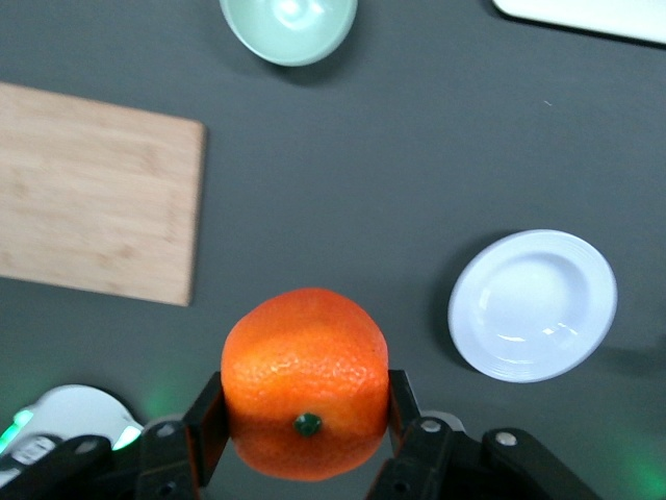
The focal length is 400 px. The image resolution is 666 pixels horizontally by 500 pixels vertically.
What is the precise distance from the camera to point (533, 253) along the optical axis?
0.51 metres

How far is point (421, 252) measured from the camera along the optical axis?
0.54 meters

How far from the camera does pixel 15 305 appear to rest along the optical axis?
0.55 meters

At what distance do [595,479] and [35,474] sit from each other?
809mm

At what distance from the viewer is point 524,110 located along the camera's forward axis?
48.6 centimetres

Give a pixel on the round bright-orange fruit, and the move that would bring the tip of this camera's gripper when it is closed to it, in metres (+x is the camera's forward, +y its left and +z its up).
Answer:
[305,380], offset (-0.038, -0.001, 0.023)

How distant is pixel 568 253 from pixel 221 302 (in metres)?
0.46

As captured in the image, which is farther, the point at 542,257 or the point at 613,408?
the point at 613,408

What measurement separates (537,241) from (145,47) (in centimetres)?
52.1

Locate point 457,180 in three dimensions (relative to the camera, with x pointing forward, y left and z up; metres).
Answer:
(0.508, -0.153, 0.093)

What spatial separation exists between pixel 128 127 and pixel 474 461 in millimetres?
504

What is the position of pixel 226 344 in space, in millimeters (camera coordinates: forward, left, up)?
(144, 39, -32)

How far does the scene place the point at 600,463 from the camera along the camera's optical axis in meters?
0.64

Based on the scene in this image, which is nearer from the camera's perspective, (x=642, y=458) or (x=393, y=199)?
(x=393, y=199)

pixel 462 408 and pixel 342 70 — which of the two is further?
pixel 462 408

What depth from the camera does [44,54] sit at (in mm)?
460

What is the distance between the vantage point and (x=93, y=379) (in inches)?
22.97

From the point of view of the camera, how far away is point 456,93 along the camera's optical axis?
0.48m

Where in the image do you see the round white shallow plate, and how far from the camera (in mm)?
(532,306), 547 mm
